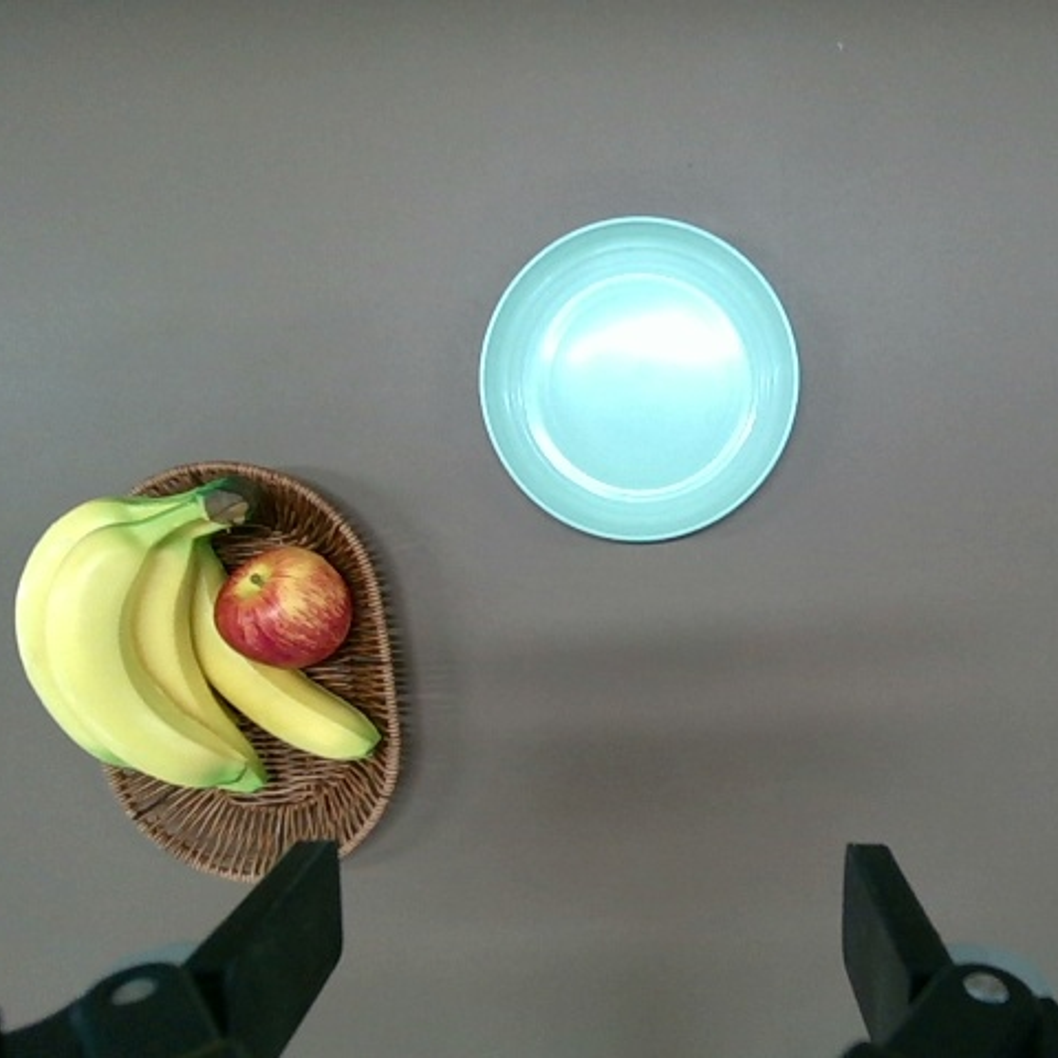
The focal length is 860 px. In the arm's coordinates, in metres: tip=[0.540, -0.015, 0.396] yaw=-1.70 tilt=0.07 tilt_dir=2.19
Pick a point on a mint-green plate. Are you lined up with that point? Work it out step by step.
Mint-green plate: pixel (638, 364)
Where the gripper would land: (664, 550)
Error right in the image ≈ -0.016 m
Error up in the image ≈ 0.120 m
Image right, in the arm's axes = (cos(yaw), sin(yaw)) = (cos(-1.70), sin(-1.70)) = (-0.129, -0.992)
Image up, in the arm's axes = (-sin(yaw), cos(yaw)) = (0.992, -0.129)
Move = error right × image right + error up × image up = -0.016 × (-0.129, -0.992) + 0.120 × (0.992, -0.129) = (0.121, 0.000) m
Goal = tip + move = (0.540, -0.015) + (0.121, 0.000) = (0.661, -0.015) m
Length of the move = √(0.121² + 0.000²) = 0.121 m
Lined up (within 0.02 m)? 0.121 ≥ 0.02, so no
